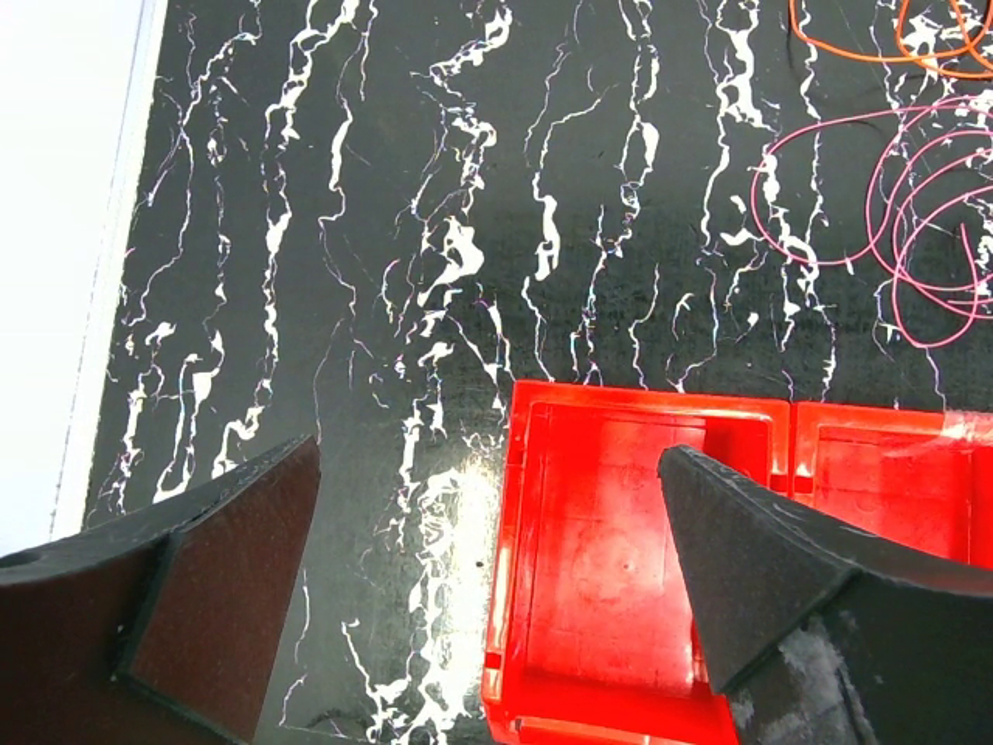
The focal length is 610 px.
Range to the red tray located at (595,660)? (in mm) Answer: 326 millimetres
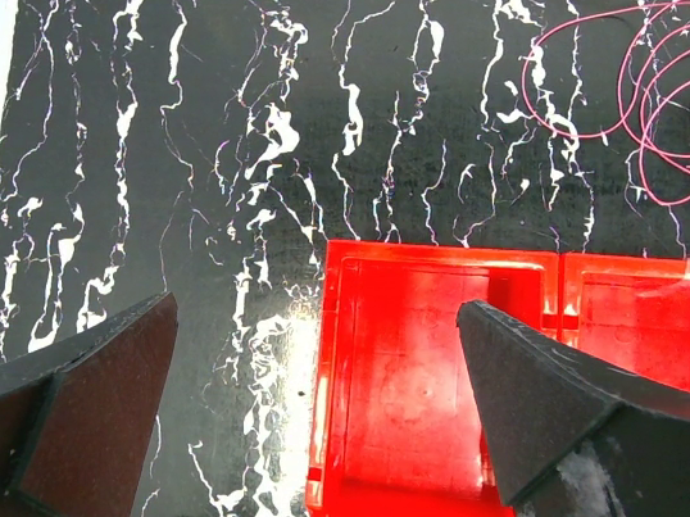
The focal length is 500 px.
Range to the glossy red tray located at (402,476)? (in mm) Answer: 325 millimetres
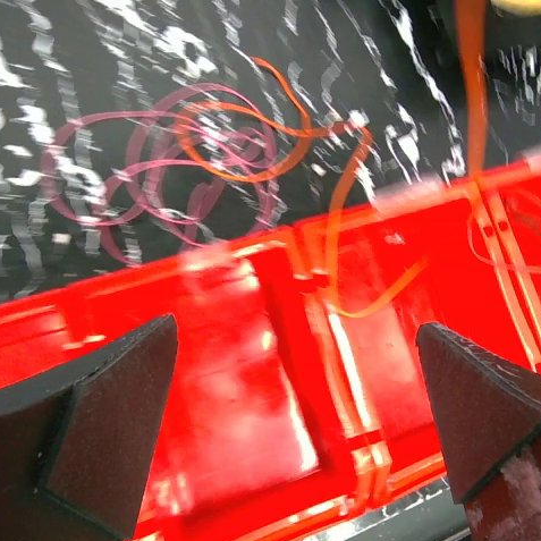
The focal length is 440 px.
Range to the glossy red tray located at (297,420)? (in mm) Answer: 304 millimetres
